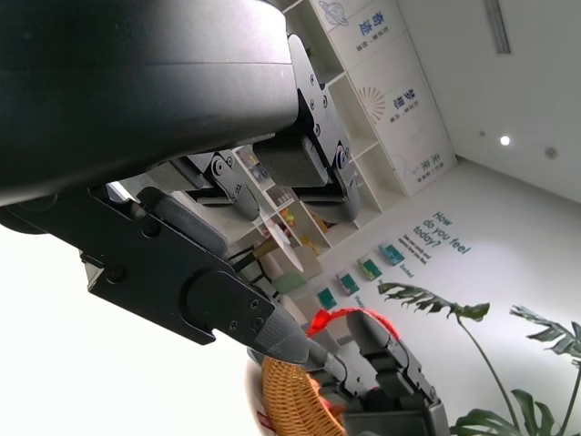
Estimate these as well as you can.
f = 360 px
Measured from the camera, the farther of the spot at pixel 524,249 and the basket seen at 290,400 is the spot at pixel 524,249.
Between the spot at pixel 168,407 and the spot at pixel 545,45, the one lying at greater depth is the spot at pixel 545,45.
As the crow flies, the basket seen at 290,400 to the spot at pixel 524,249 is 3.11 m.
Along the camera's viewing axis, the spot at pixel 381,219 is 4.16 m out.
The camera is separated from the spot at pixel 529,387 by 2.25 m.
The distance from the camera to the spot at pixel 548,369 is 2.27 m.
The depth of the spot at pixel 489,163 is 3.67 m.
